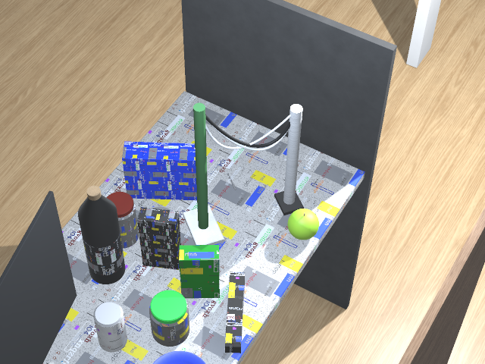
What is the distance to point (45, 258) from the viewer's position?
189.8 cm

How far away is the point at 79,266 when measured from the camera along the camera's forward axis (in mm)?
2369

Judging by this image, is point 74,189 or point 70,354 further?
point 74,189

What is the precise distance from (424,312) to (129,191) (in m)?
1.18

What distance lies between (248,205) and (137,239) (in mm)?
301

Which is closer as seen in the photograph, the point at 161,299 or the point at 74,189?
the point at 161,299

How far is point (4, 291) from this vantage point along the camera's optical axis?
174.2 cm

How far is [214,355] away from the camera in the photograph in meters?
2.22

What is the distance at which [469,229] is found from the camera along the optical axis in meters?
3.35

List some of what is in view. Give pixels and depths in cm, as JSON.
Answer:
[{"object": "bottle", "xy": [101, 237], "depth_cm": 218.7}, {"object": "box", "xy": [159, 237], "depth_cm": 226.8}]

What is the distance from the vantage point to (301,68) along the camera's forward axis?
2457mm

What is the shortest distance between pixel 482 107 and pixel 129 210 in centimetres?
188.8

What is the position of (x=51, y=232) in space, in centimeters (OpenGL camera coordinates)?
(-37.7, -9.9, -189.6)

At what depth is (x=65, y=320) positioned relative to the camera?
7.459 feet

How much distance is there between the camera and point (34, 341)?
1.96 metres

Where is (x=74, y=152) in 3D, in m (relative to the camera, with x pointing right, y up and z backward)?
(-0.619, 0.108, -3.553)

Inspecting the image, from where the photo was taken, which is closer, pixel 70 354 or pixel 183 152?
pixel 70 354

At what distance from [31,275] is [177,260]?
54.2cm
